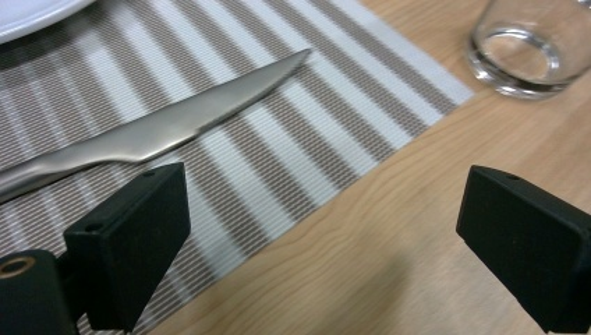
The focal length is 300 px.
Does the spot at pixel column 114, row 77 or the spot at pixel column 356, row 311 sit farther from the camera? The spot at pixel column 114, row 77 lies farther out.
Does the spot at pixel column 225, row 225 or the spot at pixel column 378, row 46 sit farther from the camera? The spot at pixel column 378, row 46 lies farther out.
Does the spot at pixel column 307, row 286 or the spot at pixel column 317, row 159 sit farther from the camera? The spot at pixel column 317, row 159 lies farther out.
Say the depth of the spot at pixel column 21, row 214. Approximately 0.113 metres.
